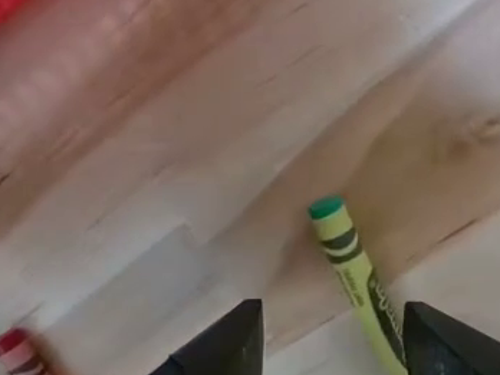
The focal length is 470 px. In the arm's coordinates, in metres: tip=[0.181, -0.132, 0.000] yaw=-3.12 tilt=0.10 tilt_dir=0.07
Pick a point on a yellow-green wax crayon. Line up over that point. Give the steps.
Yellow-green wax crayon: at (364, 285)
Spot straight below the gripper: (336, 297)
Gap right in the picture ≈ 0.007 m
Gap up in the picture ≈ 0.006 m
Picture right, in the arm's axes = (cos(yaw), sin(yaw)) = (cos(-3.12), sin(-3.12)) = (-1.000, -0.022)
Picture up, in the arm's axes = (-sin(yaw), cos(yaw)) = (0.022, -1.000)
Move = gap right × picture right + gap up × picture up = 0.007 × (-1.000, -0.022) + 0.006 × (0.022, -1.000) = (-0.007, -0.006) m
Target = tip + move = (0.181, -0.132) + (-0.007, -0.006) = (0.174, -0.138) m
Distance to move = √((-0.007)² + (-0.006)²) = 0.009 m
Lined up already (within 0.02 m)? 0.009 < 0.02, so yes
